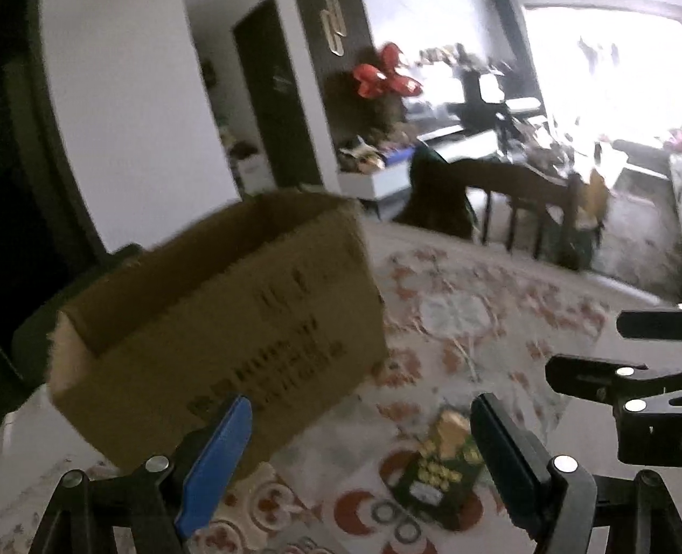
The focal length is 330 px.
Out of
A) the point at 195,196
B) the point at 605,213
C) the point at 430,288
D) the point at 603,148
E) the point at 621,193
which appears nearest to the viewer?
the point at 430,288

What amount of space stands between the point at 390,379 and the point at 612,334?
0.226m

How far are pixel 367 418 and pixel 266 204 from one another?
8.66 inches

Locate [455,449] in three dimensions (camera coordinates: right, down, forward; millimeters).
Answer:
(75, 114, 189)

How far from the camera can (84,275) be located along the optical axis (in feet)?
1.638

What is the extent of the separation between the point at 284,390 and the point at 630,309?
0.354m

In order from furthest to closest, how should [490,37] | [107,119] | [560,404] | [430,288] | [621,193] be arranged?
[490,37]
[621,193]
[107,119]
[430,288]
[560,404]

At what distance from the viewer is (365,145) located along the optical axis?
2351 mm

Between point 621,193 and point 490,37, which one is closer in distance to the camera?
point 621,193

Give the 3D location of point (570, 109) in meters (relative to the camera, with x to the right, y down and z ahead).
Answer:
(2.899, -2.283, 3.141)

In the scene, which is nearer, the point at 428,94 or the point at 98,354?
the point at 98,354

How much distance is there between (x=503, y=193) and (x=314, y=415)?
50.2cm

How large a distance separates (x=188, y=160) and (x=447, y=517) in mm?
1362

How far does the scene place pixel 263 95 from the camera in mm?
2854

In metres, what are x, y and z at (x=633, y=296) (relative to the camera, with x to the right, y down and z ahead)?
(0.326, 0.012, 0.264)

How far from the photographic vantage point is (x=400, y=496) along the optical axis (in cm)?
17.4

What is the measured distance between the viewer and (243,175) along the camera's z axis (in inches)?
129.86

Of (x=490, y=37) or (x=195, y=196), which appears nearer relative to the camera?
(x=195, y=196)

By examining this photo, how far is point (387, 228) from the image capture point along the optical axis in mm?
532

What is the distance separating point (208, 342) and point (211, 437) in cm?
9.7

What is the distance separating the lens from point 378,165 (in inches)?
87.81

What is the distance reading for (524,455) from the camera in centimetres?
6.7

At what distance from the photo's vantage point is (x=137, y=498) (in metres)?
0.052
